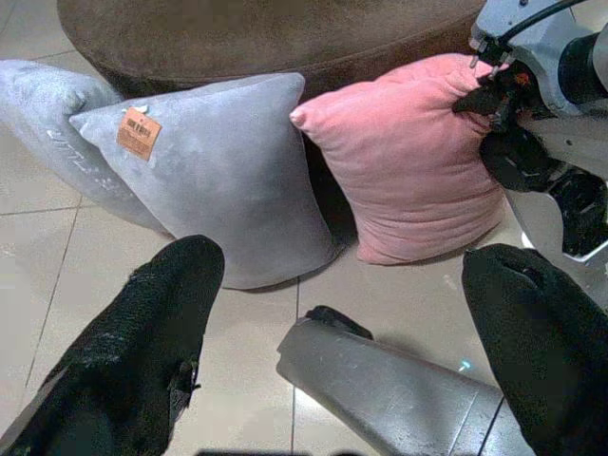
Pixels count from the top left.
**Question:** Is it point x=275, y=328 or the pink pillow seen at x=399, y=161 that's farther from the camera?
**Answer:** Probably point x=275, y=328.

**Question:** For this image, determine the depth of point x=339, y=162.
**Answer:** It's 47.5 cm away.

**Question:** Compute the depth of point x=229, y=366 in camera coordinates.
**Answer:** It's roughly 70.9 cm from the lens.

